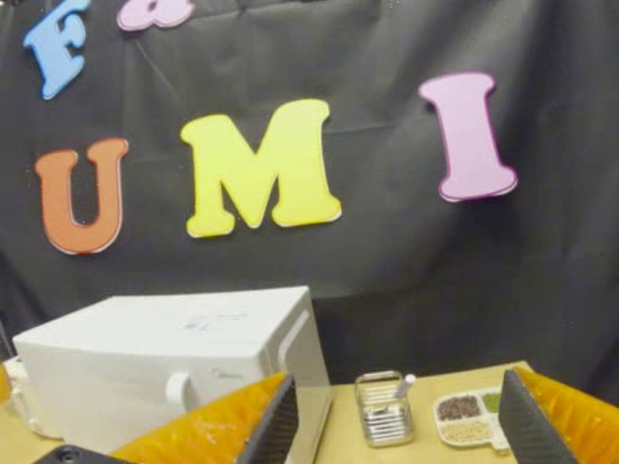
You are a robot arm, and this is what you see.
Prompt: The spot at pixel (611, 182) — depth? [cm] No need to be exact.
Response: 69 cm

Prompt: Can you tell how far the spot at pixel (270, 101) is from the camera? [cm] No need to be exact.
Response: 88 cm

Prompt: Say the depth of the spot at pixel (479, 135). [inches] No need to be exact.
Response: 30 in

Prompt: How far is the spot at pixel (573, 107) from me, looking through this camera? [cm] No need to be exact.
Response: 71 cm

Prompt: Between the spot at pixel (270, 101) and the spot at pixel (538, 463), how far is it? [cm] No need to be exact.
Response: 90 cm

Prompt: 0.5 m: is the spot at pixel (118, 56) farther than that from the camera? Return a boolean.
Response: true

